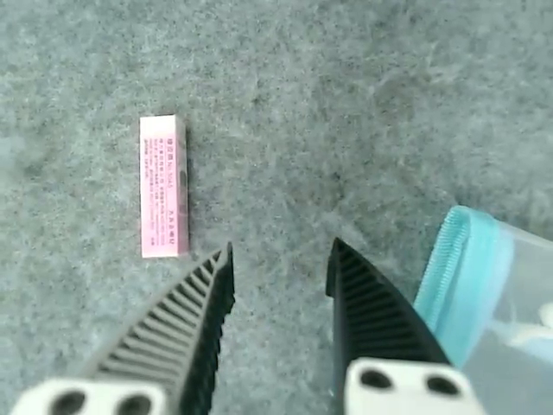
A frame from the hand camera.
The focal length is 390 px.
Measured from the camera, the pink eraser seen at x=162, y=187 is 6.6 in away.
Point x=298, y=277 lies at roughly 6.5 in from the camera.
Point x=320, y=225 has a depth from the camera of 6.5 in.
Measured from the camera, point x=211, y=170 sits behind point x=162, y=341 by 3.1 in.
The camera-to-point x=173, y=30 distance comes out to 6.7 in.
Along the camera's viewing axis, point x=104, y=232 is 6.7 in out.
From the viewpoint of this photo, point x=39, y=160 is 6.9 in away.
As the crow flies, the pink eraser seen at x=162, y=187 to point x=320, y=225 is 2.7 in.
